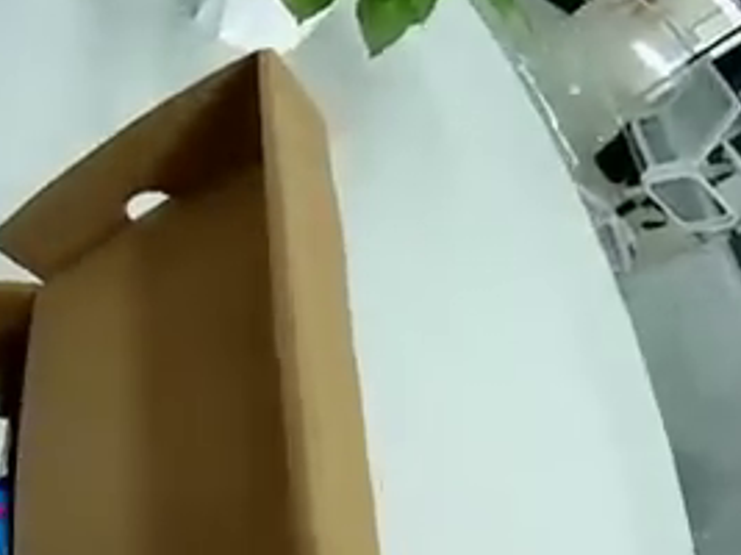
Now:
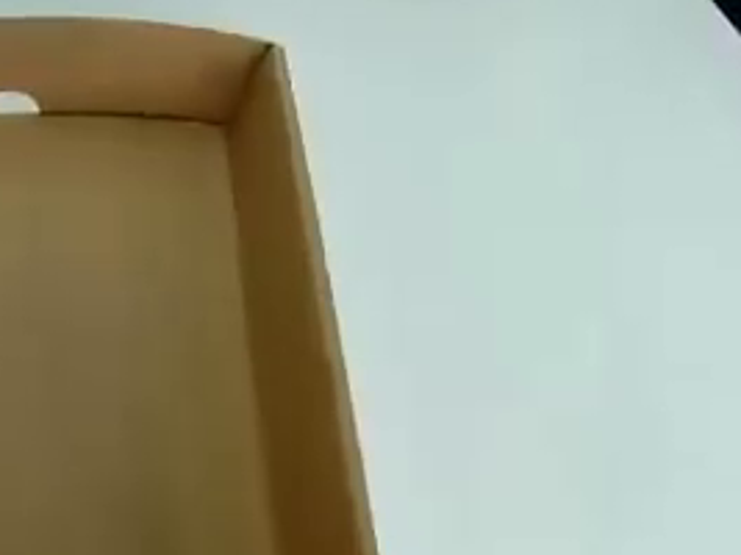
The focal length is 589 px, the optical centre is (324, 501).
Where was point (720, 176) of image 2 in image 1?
[548, 372]
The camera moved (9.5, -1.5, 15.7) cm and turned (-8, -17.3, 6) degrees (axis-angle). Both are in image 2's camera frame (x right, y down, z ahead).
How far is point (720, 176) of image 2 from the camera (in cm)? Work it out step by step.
In image 1: (548, 372)
Lens distortion: too large to triangulate
Depth ≈ 27.3 cm
